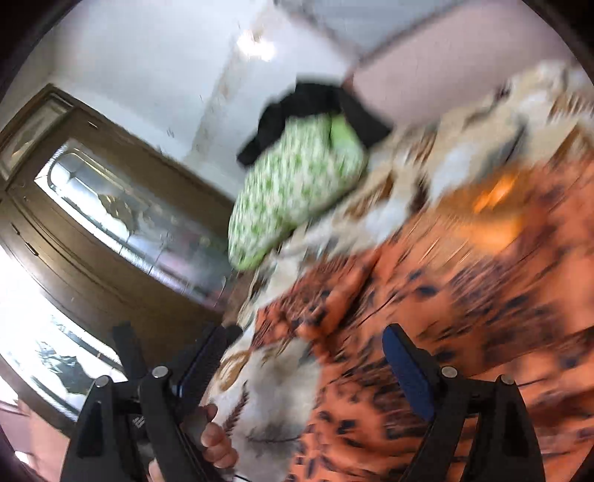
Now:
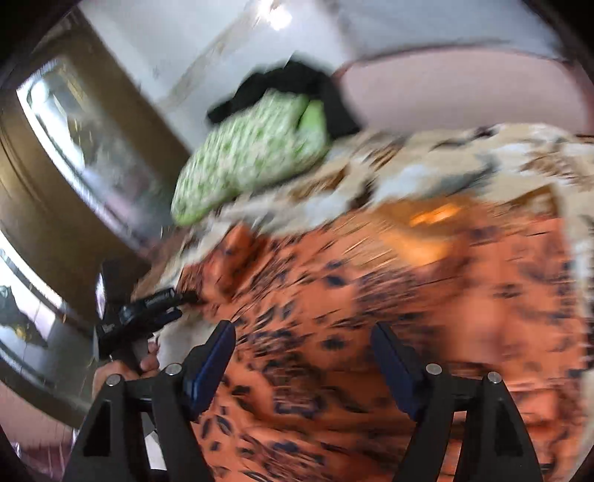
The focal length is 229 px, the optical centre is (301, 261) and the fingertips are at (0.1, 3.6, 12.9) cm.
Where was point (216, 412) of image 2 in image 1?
[318, 450]
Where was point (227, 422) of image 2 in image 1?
[331, 460]
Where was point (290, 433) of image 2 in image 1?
[406, 456]
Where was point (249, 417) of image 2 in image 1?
[359, 451]
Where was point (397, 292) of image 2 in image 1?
[490, 284]
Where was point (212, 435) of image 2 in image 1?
[318, 474]
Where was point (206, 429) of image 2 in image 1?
[311, 469]
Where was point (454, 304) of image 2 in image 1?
[556, 274]
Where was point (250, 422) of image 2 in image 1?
[360, 455]
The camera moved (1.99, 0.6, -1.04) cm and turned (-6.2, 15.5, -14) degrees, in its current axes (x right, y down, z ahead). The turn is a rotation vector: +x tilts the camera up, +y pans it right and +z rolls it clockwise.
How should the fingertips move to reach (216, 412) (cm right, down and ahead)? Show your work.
Match in image 1: (318, 450)
Lens distortion: too large to triangulate
Depth ≈ 21.1 cm
Right of the camera ≈ -9.9 cm
Down from the camera ≈ 17.7 cm
Offset = (right, down, depth) − fingertips = (-9.9, 17.7, 21.1) − (0.1, 3.6, 12.9) = (-10.0, 14.1, 8.2) cm
Between the fingers? no
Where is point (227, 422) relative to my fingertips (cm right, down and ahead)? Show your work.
Match in image 1: (331, 460)
Lens distortion: too large to triangulate
Depth ≈ 19.4 cm
Right of the camera ≈ -8.0 cm
Down from the camera ≈ 17.7 cm
Offset = (right, down, depth) − fingertips = (-8.0, 17.7, 19.4) − (0.1, 3.6, 12.9) = (-8.1, 14.1, 6.5) cm
Between the fingers? no
